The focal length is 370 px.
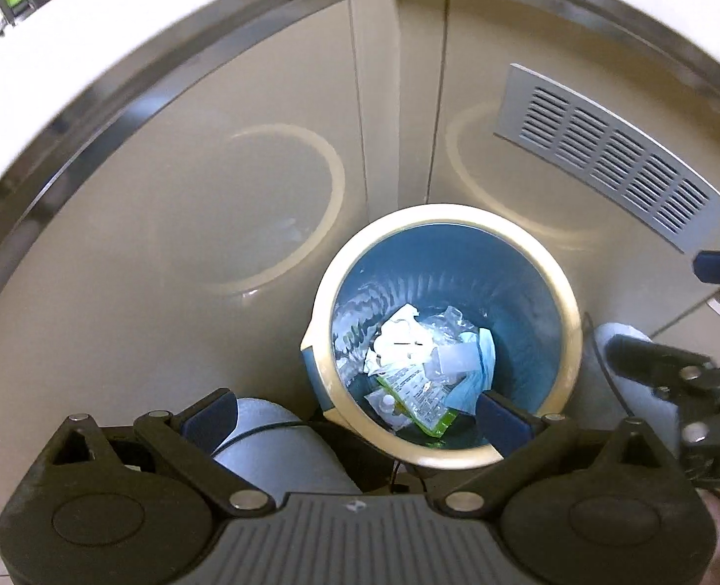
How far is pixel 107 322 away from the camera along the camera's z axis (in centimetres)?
17.8

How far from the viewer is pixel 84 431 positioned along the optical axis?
0.073 m

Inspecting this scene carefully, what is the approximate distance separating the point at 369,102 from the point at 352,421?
0.296 metres

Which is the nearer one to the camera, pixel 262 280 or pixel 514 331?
pixel 262 280

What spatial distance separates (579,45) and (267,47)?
220 mm

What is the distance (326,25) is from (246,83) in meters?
0.078

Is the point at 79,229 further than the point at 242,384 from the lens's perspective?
No

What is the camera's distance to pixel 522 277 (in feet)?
1.361

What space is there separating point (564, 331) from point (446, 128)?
0.810 ft

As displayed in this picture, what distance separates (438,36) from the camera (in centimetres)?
25.9

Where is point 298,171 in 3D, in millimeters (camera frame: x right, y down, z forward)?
(-49, -97, 281)

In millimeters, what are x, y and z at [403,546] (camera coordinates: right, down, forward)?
(7, 40, 48)

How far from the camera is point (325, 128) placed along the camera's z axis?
0.278 m

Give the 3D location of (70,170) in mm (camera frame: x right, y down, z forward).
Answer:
(-128, -55, 119)

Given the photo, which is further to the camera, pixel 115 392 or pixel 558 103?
pixel 558 103

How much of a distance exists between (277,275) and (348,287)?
10.5cm

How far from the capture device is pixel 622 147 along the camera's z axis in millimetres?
232

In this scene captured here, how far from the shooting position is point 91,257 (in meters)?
0.152

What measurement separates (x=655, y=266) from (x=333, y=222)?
347 mm

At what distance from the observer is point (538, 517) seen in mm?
50

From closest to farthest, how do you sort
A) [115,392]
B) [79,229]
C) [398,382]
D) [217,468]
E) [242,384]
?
[217,468]
[79,229]
[115,392]
[242,384]
[398,382]

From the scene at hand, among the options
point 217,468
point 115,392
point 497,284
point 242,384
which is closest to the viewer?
point 217,468

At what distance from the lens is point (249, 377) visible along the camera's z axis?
376 millimetres
